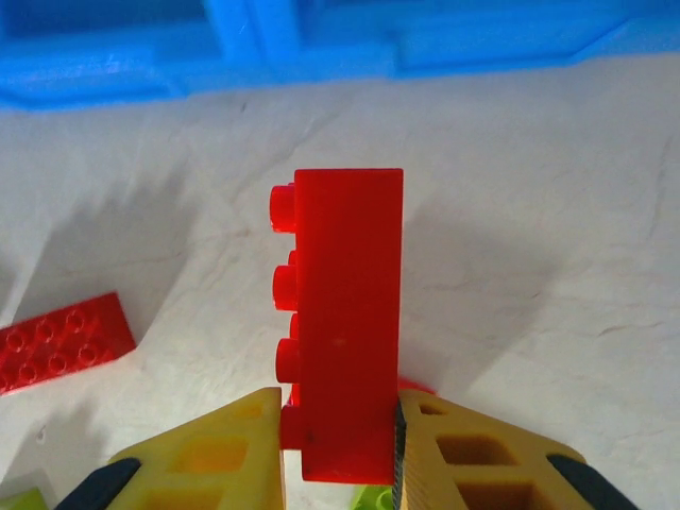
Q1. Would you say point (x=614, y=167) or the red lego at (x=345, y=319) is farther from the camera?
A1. point (x=614, y=167)

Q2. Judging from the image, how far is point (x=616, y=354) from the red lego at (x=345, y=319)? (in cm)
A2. 17.3 cm

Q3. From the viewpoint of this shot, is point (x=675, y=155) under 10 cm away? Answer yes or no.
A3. no

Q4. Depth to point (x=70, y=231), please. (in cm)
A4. 20.8 cm

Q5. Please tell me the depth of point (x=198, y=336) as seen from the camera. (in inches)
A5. 8.2 in

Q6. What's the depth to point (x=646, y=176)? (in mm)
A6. 181 mm

